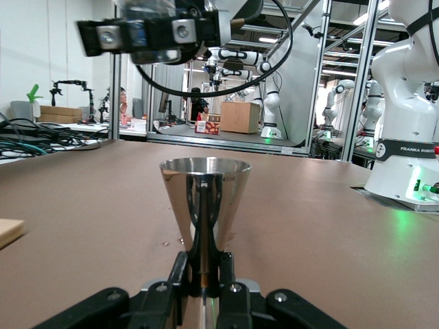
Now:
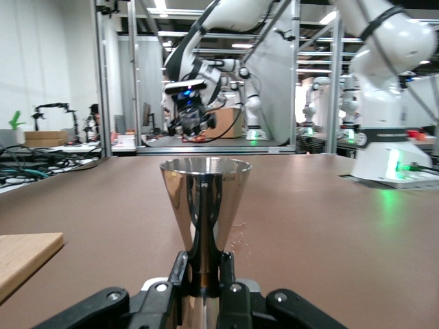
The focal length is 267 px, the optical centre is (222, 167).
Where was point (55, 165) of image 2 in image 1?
[58, 142]
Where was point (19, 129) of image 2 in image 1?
[36, 102]
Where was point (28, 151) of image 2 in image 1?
[32, 125]
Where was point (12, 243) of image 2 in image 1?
out of view
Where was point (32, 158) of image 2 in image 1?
[36, 133]
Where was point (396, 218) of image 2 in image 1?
[410, 248]
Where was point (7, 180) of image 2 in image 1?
[3, 153]
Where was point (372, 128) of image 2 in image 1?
[394, 139]
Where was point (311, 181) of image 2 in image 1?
[318, 190]
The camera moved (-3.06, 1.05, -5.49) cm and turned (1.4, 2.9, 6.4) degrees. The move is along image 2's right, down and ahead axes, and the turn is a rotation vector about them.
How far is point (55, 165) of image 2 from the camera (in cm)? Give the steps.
Match in image 1: (58, 142)
Lens distortion: small
Corrected for the turn = (58, 142) rotated by (-1.4, -2.9, -6.4) degrees = (38, 168)
Parallax in x = 38 - 55 = -17 px
Pixels from centre = 38 - 222 = -184 px
Depth = (focal length * move right - pixels from centre * move ahead) / parallax = (267 * (-3.06) - (-184) * (-5.49)) / (-17) = (-817.02 - 1010.16) / (-17) = -1827.18 / (-17) = 107.5 cm
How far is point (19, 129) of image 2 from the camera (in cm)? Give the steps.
Match in image 1: (36, 102)
Lens distortion: small
Corrected for the turn = (36, 102) rotated by (-1.4, -2.9, -6.4) degrees = (10, 129)
Parallax in x = 10 - 19 = -9 px, too small to triangulate
Depth by eye ~ 221.4 cm
